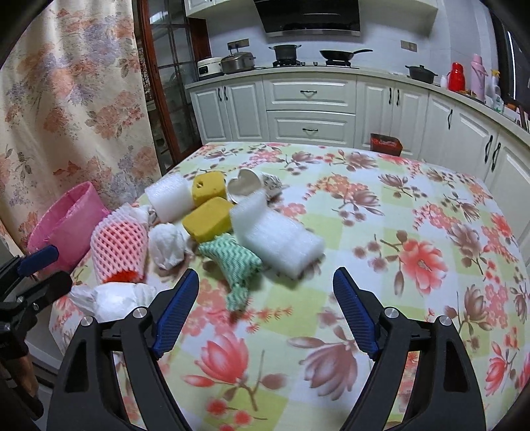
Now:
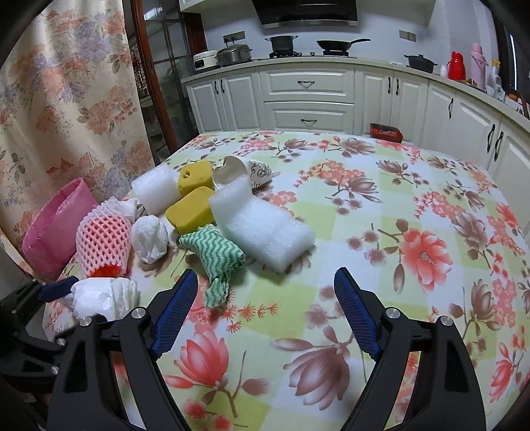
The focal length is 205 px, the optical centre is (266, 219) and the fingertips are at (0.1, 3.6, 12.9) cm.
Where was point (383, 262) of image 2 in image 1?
[385, 269]
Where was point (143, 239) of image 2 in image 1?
[161, 246]
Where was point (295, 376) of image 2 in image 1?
[309, 371]
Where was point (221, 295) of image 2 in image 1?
[242, 299]
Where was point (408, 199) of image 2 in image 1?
[408, 211]
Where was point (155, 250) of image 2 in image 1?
[173, 257]
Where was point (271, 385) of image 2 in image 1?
[288, 379]
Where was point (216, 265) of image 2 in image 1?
[237, 271]
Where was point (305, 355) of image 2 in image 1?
[318, 352]
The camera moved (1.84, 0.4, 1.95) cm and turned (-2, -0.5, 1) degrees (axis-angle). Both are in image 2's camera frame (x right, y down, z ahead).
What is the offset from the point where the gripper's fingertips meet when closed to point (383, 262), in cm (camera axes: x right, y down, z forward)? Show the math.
Same point in image 1: (385, 269)
Lens distortion: too large to triangulate
Depth ≈ 17.9 cm
Right of the camera ≈ 11.8 cm
Down from the camera ≈ 4.3 cm
Offset = (right, down, depth) - fingertips = (11.8, 4.3, 17.9) - (0.1, 3.6, 12.9) = (11.7, 0.7, 5.0) cm
Between the fingers? no
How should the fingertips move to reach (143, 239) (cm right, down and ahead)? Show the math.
Same point in image 1: (161, 246)
Lens distortion: too large to triangulate
Depth ≈ 20.1 cm
Right of the camera ≈ -13.9 cm
Down from the camera ≈ 2.3 cm
Offset = (right, down, depth) - fingertips = (-13.9, 2.3, 20.1) - (0.1, 3.6, 12.9) = (-14.0, -1.3, 7.2) cm
Between the fingers? no
